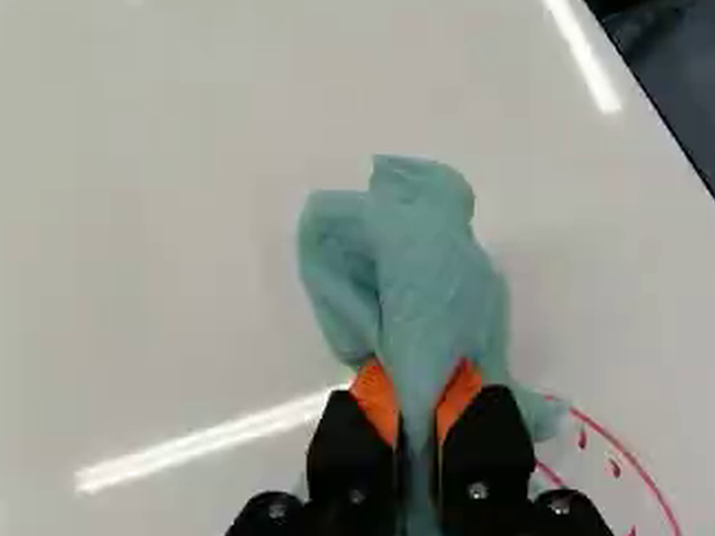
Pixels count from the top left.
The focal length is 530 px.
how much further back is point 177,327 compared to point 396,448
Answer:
5.9 inches behind.
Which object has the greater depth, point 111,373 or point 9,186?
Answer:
Farther: point 9,186
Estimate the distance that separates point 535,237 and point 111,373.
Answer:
About 9.1 inches, straight-line.
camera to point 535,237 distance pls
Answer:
Looks like 10.5 inches.
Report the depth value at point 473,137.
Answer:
The depth is 11.6 inches.
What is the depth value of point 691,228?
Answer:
It's about 9.8 inches away.
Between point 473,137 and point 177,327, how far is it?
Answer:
Straight line: 7.5 inches.
